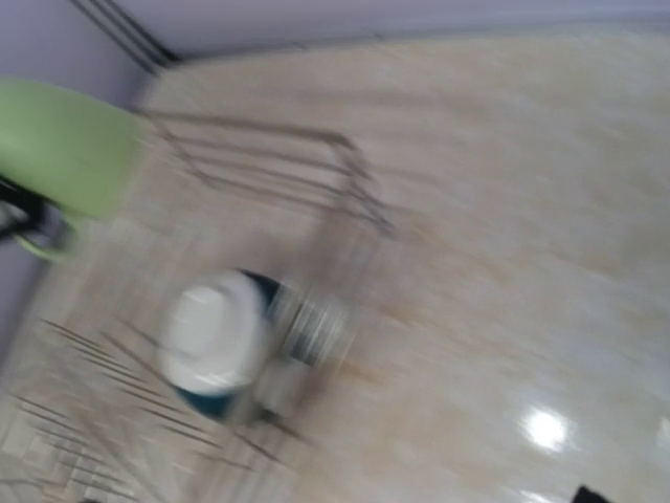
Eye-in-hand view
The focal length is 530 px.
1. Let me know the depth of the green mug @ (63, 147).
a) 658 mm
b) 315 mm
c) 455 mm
b) 315 mm
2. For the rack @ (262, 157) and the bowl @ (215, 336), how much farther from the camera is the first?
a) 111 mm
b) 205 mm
b) 205 mm
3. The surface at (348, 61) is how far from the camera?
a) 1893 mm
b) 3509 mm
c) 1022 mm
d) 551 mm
d) 551 mm
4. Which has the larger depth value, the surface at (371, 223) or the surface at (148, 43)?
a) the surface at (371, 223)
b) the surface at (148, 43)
b) the surface at (148, 43)
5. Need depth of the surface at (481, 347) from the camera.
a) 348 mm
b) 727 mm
a) 348 mm
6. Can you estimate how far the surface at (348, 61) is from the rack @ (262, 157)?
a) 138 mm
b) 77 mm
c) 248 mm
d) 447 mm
a) 138 mm
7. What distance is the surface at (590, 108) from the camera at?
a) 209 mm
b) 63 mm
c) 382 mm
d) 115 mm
c) 382 mm
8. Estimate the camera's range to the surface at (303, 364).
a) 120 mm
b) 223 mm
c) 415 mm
c) 415 mm
